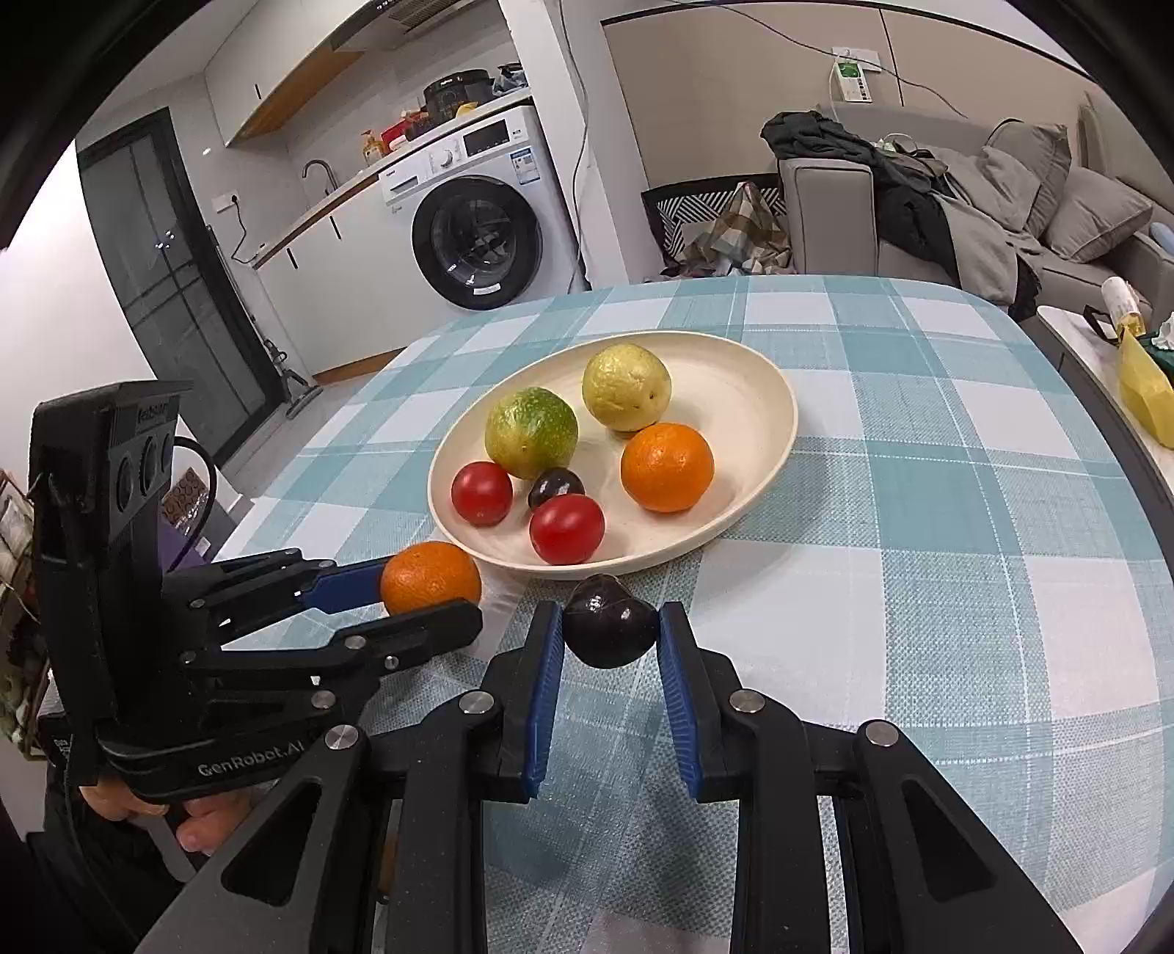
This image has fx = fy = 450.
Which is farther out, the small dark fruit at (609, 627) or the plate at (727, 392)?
The plate is farther.
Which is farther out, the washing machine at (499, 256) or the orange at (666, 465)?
The washing machine is farther.
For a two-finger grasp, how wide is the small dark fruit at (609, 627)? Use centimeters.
Around 2.4 cm across.
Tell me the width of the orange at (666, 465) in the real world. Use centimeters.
About 3.7 cm, judging by the image.
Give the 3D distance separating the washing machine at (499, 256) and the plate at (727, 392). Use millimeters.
Just about 1318 mm.
